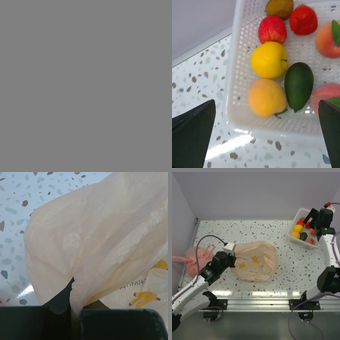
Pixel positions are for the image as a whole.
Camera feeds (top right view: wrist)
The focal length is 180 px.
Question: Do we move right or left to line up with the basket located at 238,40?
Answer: The basket located at 238,40? left.

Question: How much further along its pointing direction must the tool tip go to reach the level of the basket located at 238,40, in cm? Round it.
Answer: Approximately 21 cm.

